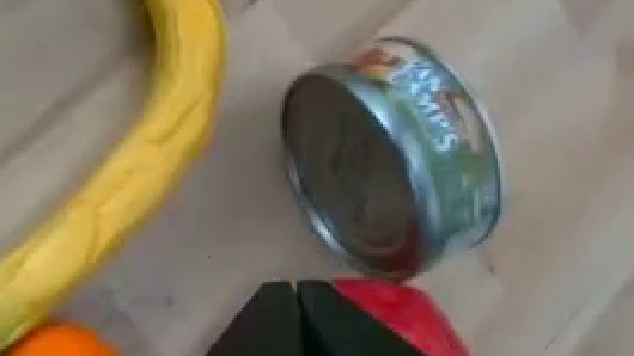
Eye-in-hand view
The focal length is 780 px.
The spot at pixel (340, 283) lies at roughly 275 millimeters from the camera.
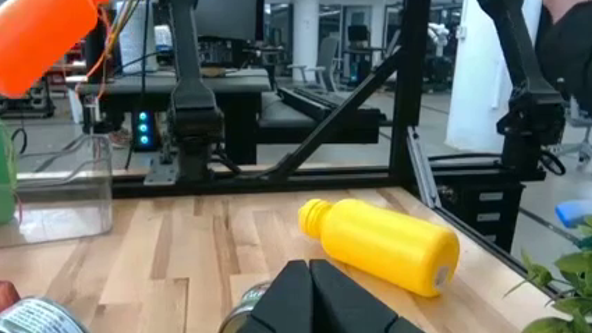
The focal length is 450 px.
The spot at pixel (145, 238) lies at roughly 574 millimeters from the camera.
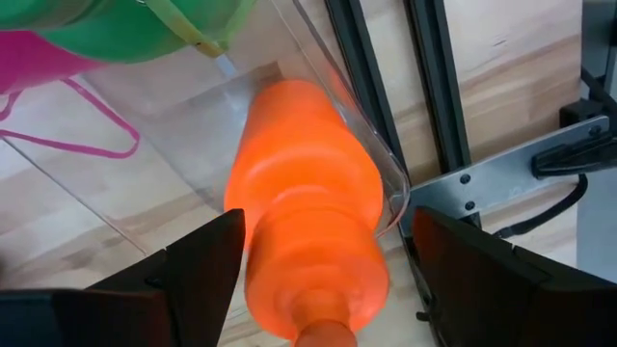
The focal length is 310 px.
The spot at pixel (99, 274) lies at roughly 316 millimeters from the camera.
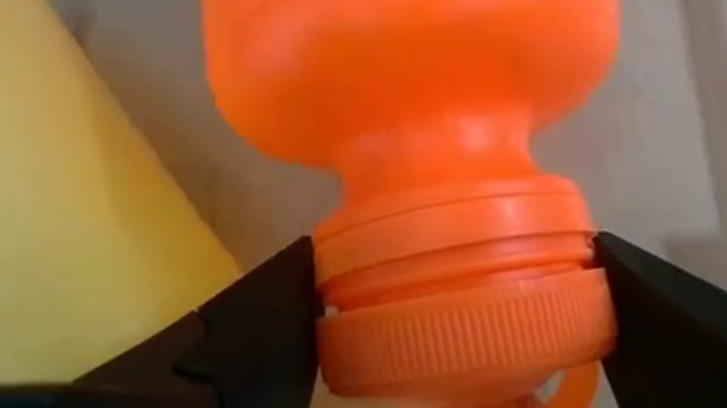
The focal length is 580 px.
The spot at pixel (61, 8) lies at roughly 198 millimeters from the camera.
